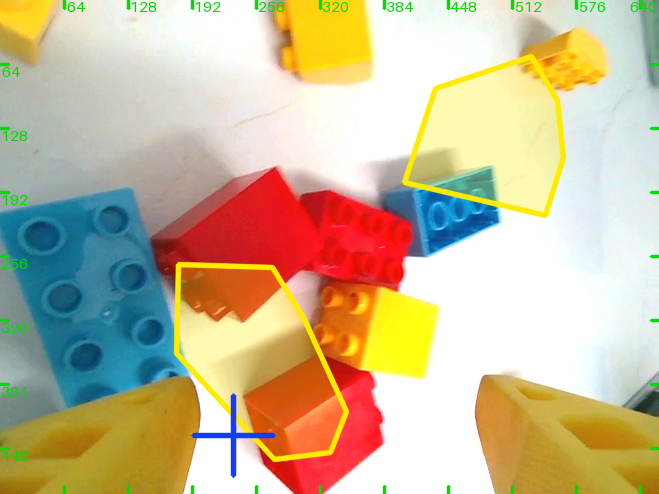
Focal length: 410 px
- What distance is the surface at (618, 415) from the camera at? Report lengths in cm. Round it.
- Roughly 7 cm
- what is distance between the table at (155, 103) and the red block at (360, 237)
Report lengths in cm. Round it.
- Roughly 9 cm
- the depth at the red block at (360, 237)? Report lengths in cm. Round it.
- Roughly 16 cm
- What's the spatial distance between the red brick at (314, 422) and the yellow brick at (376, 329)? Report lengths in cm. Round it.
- Roughly 4 cm
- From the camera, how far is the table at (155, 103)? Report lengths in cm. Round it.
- Roughly 13 cm
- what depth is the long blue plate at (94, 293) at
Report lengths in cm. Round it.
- Roughly 10 cm
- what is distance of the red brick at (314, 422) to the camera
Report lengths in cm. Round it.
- Roughly 14 cm
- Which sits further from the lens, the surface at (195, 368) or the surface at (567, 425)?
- The surface at (195, 368)
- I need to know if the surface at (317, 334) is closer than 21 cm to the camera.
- Yes
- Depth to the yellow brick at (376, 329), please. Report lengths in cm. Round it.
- Roughly 15 cm
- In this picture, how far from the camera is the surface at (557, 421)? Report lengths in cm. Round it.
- Roughly 7 cm
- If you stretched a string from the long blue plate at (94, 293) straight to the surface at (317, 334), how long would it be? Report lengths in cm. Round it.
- Roughly 9 cm
